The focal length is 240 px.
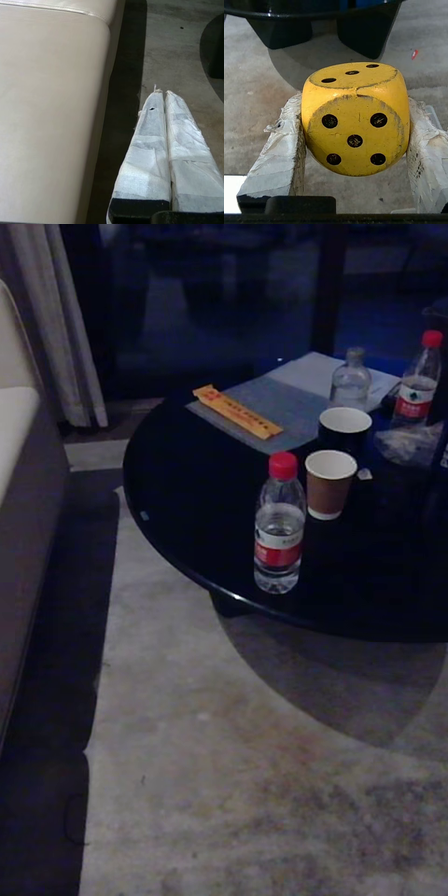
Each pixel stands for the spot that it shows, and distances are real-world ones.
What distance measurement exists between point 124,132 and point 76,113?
50.4 cm

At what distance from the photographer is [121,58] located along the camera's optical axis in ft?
3.470

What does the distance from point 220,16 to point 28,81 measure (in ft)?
4.206

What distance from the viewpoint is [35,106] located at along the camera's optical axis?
354 millimetres

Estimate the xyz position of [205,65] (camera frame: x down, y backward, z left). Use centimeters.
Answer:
(-21.4, -105.1, -43.3)

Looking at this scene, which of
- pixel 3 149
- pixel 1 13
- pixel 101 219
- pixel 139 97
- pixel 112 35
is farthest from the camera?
pixel 139 97

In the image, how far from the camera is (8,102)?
35.6 centimetres

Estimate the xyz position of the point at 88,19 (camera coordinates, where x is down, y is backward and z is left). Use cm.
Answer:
(-19.5, -50.6, 4.9)

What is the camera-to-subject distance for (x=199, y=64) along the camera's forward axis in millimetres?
1056

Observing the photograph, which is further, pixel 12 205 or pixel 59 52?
pixel 59 52

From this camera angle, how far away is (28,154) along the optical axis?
0.309 m

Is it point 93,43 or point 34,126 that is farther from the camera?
point 93,43

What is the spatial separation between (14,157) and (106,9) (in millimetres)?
386

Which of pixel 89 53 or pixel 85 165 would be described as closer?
pixel 85 165

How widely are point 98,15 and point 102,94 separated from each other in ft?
0.674

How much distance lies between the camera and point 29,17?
490mm

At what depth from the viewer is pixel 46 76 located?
39.0 centimetres

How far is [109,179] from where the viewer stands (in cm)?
74.6

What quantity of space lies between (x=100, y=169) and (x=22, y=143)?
47.5 centimetres

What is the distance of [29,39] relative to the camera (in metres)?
0.446

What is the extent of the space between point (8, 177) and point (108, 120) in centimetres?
59.1

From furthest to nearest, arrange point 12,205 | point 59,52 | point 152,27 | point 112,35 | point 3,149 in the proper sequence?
point 152,27 → point 112,35 → point 59,52 → point 3,149 → point 12,205

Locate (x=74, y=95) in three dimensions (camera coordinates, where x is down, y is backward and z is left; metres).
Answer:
(-0.024, -0.372, 0.057)
